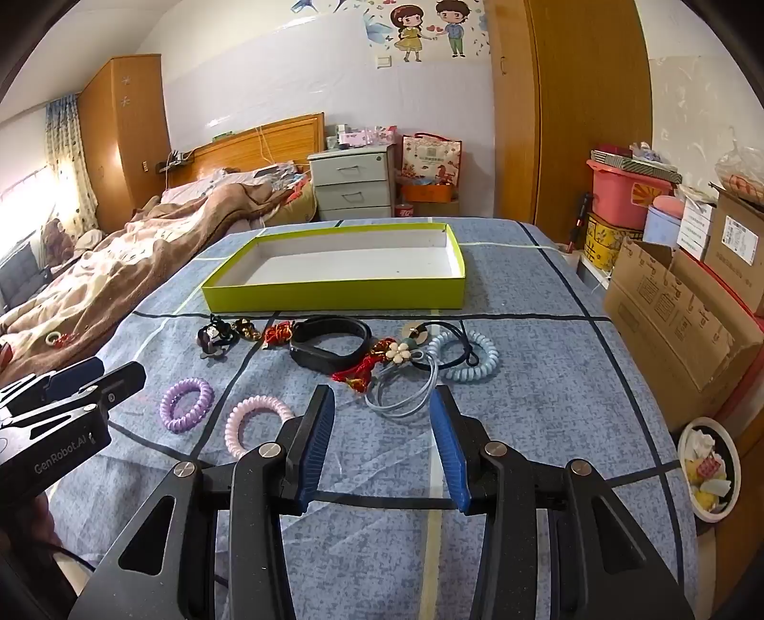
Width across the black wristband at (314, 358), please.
6.3 cm.
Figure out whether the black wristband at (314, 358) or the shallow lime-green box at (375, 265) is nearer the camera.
The black wristband.
